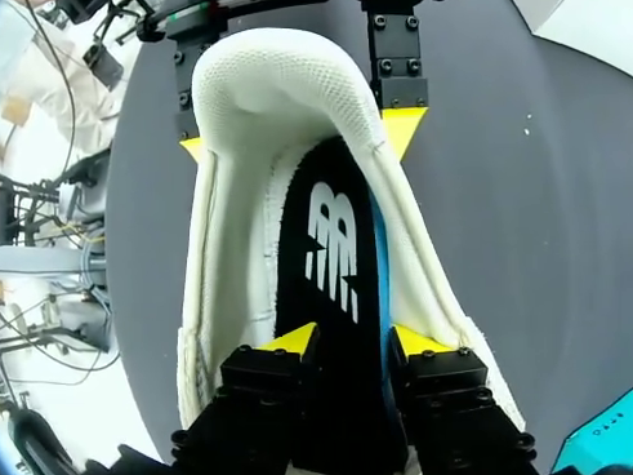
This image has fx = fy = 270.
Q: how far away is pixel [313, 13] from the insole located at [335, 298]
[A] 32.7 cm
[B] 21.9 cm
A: B
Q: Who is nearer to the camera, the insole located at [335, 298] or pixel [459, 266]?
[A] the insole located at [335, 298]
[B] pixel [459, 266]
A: A
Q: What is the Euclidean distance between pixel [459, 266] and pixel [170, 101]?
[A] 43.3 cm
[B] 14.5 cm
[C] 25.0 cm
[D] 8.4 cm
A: C
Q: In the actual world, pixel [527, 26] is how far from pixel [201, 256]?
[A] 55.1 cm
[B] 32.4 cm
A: B
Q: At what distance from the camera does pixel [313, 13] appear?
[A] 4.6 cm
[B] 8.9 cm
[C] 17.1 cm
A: C
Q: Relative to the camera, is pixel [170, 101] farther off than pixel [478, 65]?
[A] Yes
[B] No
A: A
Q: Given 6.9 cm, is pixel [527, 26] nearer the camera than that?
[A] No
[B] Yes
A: A
